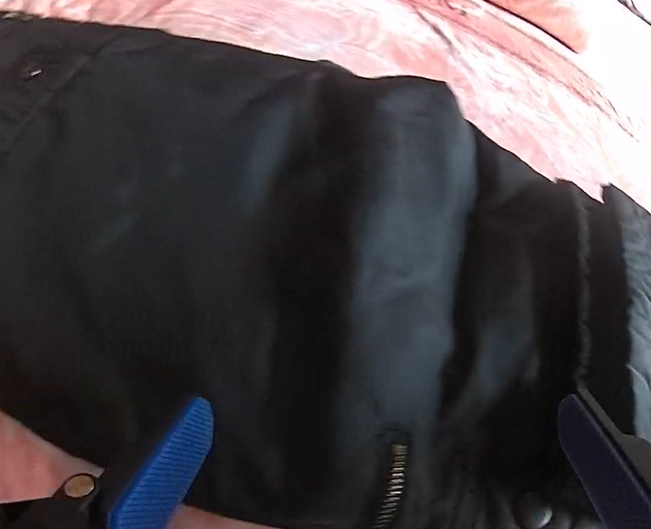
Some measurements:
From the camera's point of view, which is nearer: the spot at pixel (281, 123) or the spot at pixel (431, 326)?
spot at pixel (431, 326)

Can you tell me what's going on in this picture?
A black garment is spread out on a soft pink fabric surface, with two blue-tipped gripper fingers reaching in from the bottom.

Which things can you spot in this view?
black garment, zipper, snap buttons, pink fabric, blue gripper fingers

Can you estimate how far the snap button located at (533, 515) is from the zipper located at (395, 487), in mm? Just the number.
64

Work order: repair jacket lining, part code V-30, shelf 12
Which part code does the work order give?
V-30

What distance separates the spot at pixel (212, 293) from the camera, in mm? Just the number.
158

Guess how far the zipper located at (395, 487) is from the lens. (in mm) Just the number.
140

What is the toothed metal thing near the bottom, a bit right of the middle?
It's a zipper.

